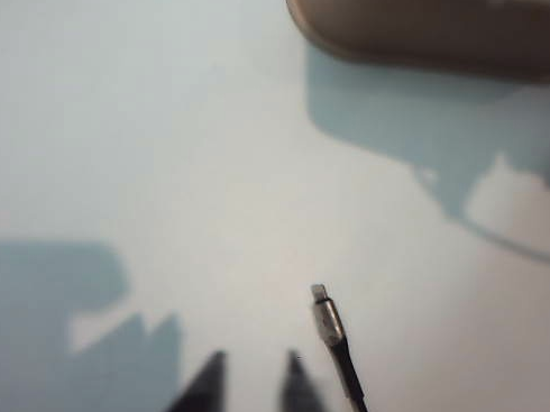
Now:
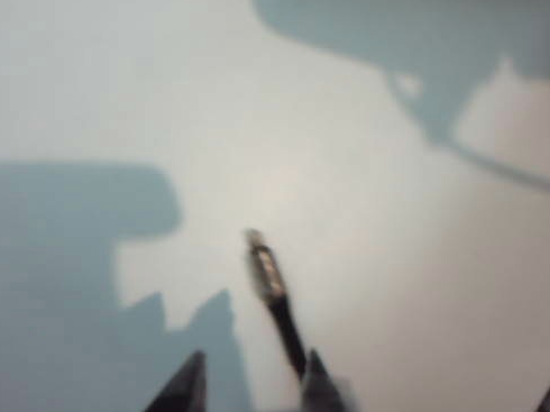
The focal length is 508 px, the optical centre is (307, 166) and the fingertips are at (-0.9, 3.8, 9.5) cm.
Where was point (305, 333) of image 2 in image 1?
[359, 371]
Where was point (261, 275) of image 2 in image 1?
[326, 321]
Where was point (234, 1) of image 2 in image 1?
[295, 108]
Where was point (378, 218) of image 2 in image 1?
[410, 280]
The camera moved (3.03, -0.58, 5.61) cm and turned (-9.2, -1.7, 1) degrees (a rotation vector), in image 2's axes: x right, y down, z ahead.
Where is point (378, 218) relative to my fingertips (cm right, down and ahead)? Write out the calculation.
In image 1: (410, 280)
Lens distortion: small
Without the rotation = (410, 280) rotated by (9.2, 1.7, -1) degrees = (425, 195)
Shift in x = 425 - 378 = 47 px
Pixels from centre = 425 - 307 = 118 px
Depth = (focal length * move right - pixels from centre * move ahead) / shift = (508 * 3.03 - 118 * 5.61) / 47 = (1539.24 - 661.98) / 47 = 877.26 / 47 = 18.7 cm
Right of the camera = (x - centre x) * depth / focal length = (378 - 307) * 18.7 / 508 = 2.6 cm
Down from the camera = (y - centre y) * depth / focal length = (218 - 166) * 18.7 / 508 = 1.9 cm
From the fingertips = (right, down, depth) - fingertips = (2.6, 1.9, 18.7) - (-0.9, 3.8, 9.5) = (3.5, -1.9, 9.2) cm
Is that point where the fingertips would close? no
